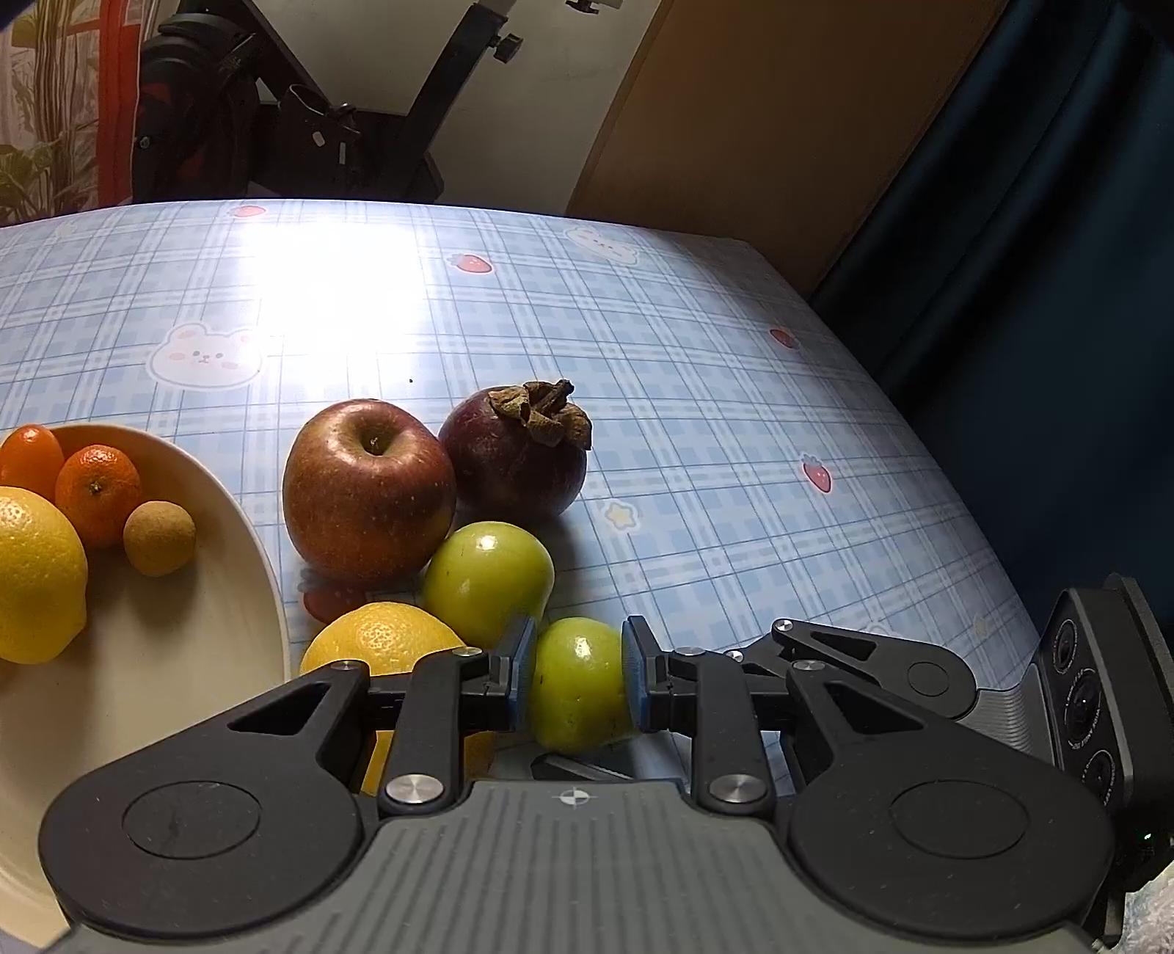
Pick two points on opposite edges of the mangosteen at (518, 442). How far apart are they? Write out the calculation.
Physical size ≈ 5.5 cm
Endpoints: (504, 385), (539, 524)
Size in pixels = √((539 - 504)² + (524 - 385)²) = 143 px
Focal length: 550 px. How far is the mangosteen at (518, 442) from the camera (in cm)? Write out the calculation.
Depth = focal length × physical size / size in pixels = 550 × 5.5 / 143 = 21.2 cm
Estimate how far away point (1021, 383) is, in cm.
39.2
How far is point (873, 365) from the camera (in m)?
0.58
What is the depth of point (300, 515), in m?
0.16
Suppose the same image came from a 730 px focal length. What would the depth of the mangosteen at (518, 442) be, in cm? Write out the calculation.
Depth = focal length × physical size / size in pixels = 730 × 5.5 / 143 = 28.1 cm
